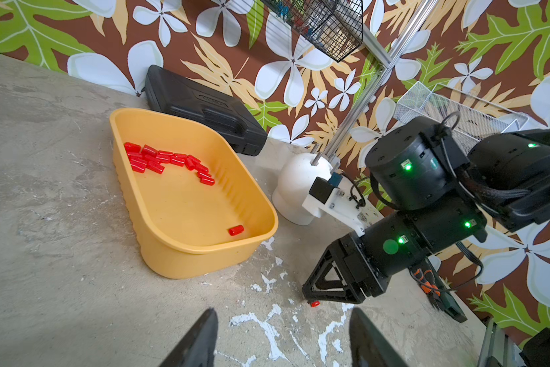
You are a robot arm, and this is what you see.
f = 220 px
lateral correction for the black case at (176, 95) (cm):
20.6 to the left
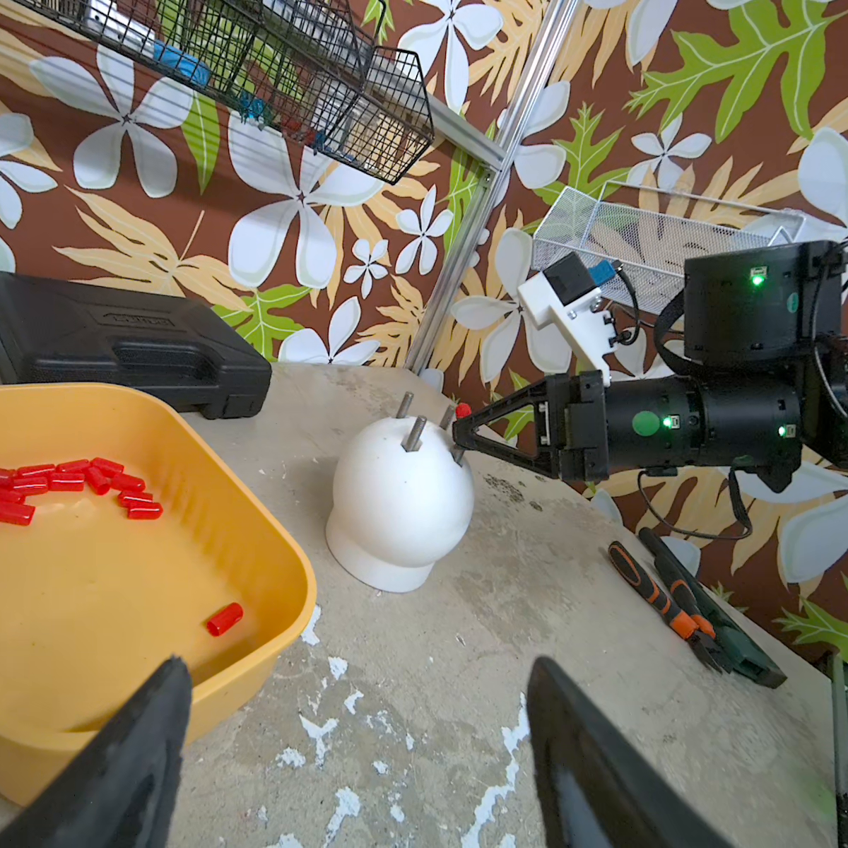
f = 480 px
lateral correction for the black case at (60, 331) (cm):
25.9 to the left
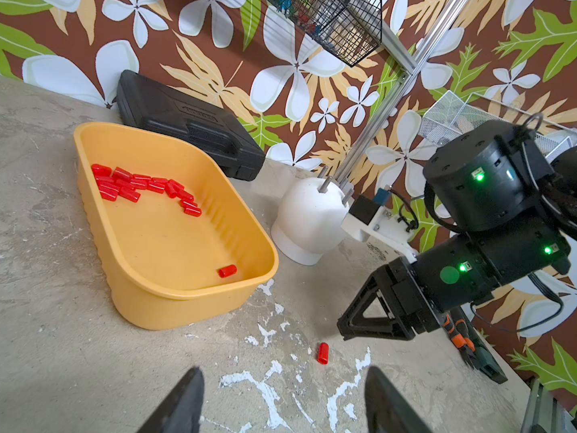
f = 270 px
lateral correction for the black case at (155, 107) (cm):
20.5 to the left
